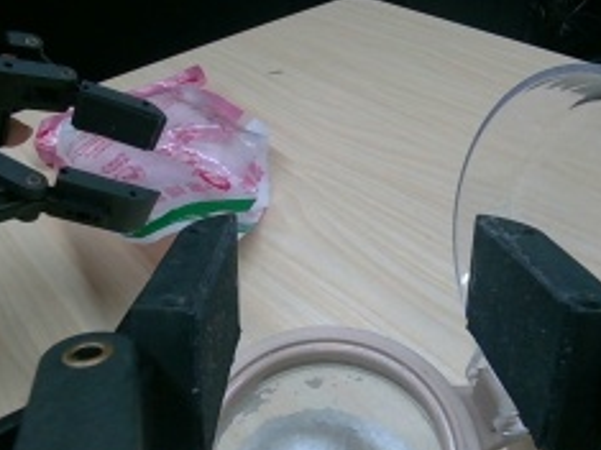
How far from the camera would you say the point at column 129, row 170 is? Estimated at 34.6 cm.
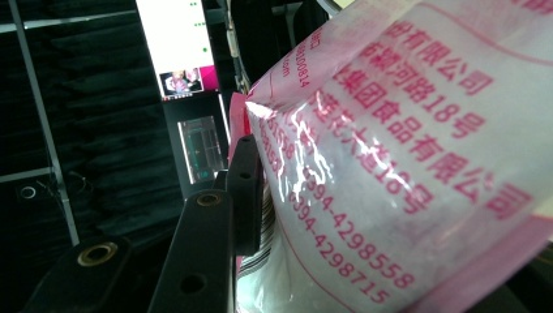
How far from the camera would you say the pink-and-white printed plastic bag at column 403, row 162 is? Estimated at 6.0 cm.
